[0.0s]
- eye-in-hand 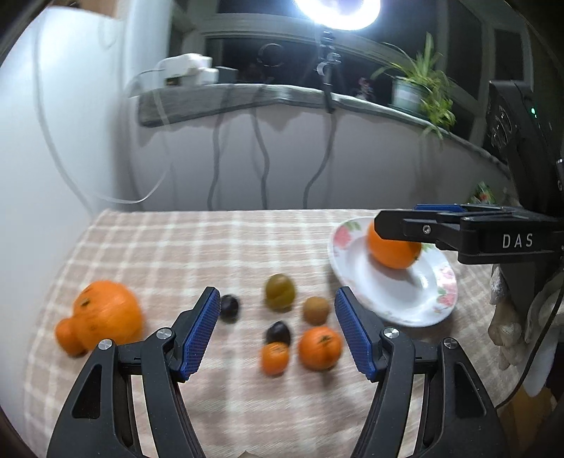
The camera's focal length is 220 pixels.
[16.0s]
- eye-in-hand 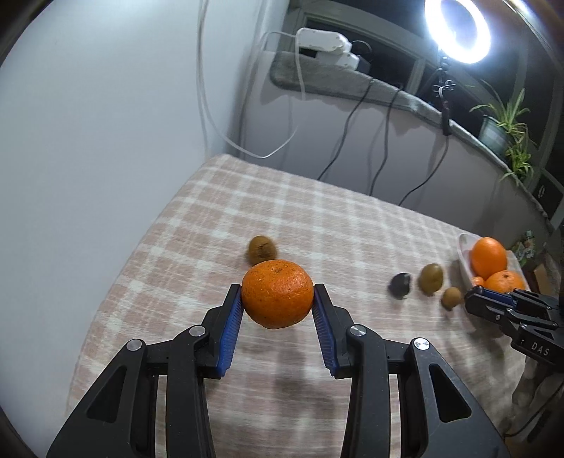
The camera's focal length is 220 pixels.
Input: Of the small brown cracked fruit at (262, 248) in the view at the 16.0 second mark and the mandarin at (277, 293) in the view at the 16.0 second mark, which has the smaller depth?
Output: Closer: the mandarin
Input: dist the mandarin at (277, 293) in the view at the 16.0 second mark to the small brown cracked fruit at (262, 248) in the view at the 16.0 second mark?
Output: Estimated: 8.5 cm.
